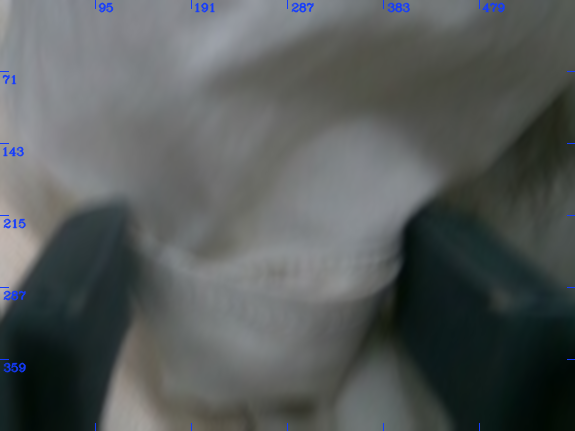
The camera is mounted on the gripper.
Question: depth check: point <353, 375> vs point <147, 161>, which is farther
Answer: point <353, 375>

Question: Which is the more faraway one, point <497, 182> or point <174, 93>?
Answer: point <497, 182>

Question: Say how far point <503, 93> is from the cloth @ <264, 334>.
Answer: 46 mm

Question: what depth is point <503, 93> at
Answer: 83 mm

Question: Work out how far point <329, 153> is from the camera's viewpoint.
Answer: 79 mm

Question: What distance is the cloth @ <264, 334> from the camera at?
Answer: 81 mm

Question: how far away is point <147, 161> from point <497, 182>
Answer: 81 mm

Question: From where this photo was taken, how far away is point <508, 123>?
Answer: 88 mm

